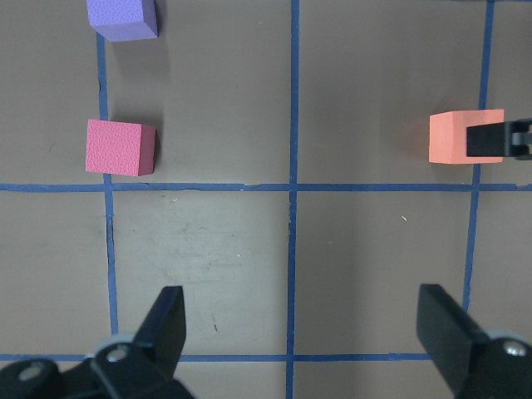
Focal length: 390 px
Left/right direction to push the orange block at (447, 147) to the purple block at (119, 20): left.
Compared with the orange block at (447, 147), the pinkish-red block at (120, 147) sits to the left in the photo.
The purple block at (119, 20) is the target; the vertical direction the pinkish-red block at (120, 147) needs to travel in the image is up.
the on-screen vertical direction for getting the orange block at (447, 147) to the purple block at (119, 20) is up
